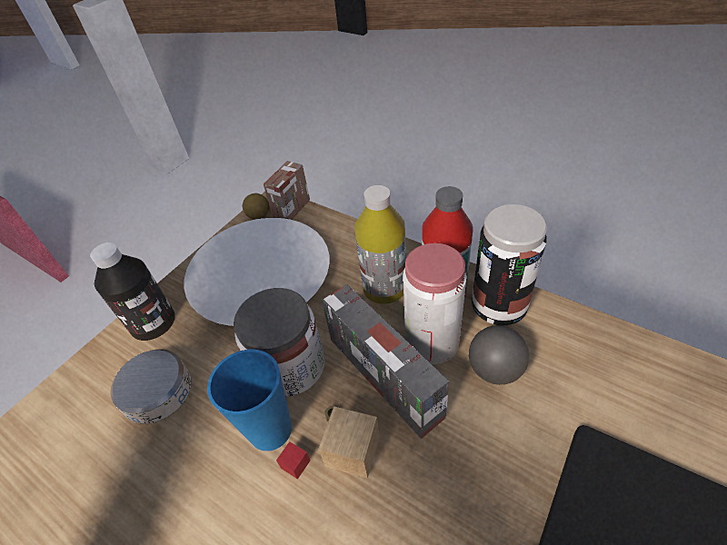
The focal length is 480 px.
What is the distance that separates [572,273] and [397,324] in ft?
3.439

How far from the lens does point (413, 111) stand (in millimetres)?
2204

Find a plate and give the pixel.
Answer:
(254, 265)

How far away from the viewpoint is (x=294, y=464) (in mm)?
493

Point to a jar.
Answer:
[508,263]

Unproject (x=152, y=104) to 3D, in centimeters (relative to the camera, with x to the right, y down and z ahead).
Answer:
(-81.7, -65.2, 185.4)

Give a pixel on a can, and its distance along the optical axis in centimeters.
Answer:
(151, 386), 55.6 centimeters

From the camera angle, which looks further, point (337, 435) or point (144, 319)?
point (144, 319)

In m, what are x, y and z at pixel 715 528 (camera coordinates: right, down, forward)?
(0.318, 0.231, 0.433)

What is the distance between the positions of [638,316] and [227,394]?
1262 mm

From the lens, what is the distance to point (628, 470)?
0.471 metres

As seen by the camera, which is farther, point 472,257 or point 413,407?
point 472,257

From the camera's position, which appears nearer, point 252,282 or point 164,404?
point 164,404

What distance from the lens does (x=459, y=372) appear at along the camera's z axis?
57.2 centimetres

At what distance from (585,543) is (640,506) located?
66 mm

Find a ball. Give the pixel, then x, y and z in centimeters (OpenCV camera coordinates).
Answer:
(255,206), at (-17.1, -10.5, 76.2)

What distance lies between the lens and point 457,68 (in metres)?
2.445

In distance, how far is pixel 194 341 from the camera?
0.638 meters

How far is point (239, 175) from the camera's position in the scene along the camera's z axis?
1982 millimetres

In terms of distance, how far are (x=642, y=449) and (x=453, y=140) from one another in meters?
1.698

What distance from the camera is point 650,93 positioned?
2.135 m
